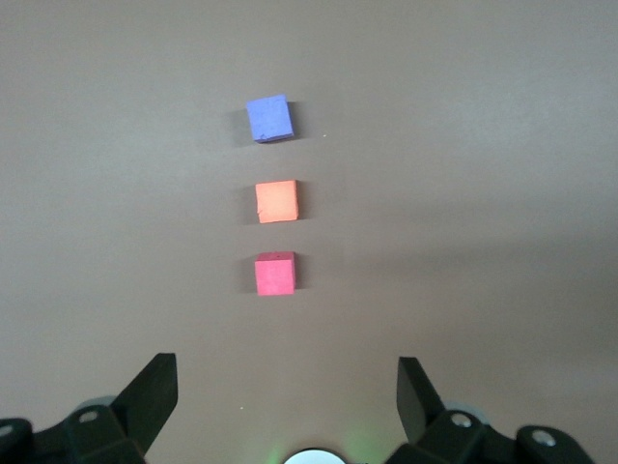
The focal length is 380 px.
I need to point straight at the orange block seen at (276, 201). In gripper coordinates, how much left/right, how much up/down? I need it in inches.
Left by 1.8 inches / up by 3.1 inches
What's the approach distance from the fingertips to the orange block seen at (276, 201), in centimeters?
43.3 centimeters
